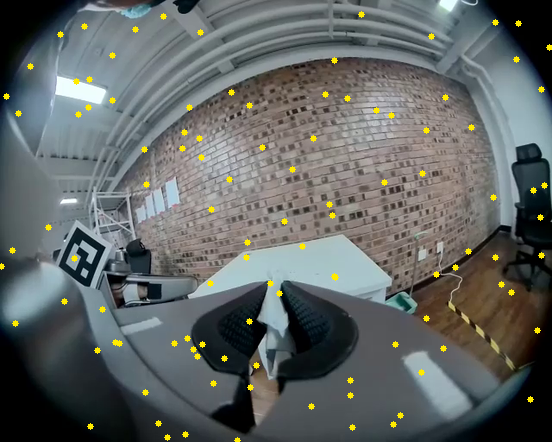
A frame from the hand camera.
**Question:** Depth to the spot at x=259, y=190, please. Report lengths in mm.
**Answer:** 983

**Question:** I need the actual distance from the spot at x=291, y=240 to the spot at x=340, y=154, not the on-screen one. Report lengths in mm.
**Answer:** 743

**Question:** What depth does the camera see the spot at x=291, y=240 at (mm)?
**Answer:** 971

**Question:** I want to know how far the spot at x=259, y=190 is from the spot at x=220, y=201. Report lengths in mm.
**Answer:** 367

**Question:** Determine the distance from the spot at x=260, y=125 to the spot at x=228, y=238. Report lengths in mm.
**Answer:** 986

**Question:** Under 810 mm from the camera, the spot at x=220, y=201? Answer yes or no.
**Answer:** no

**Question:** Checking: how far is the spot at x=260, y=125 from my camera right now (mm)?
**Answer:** 929

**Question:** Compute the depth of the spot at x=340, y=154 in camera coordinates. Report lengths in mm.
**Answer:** 833

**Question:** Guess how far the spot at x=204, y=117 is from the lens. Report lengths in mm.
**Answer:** 1025

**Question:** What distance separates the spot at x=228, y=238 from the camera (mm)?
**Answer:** 1081

